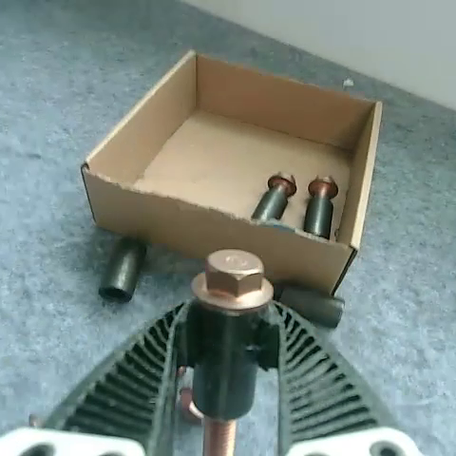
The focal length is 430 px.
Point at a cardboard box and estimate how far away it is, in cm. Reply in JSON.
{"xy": [177, 178], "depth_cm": 30.4}
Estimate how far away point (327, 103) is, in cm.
32.6
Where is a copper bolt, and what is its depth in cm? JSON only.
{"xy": [218, 432], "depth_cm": 11.6}
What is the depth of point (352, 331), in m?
0.240
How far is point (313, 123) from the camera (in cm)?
34.2
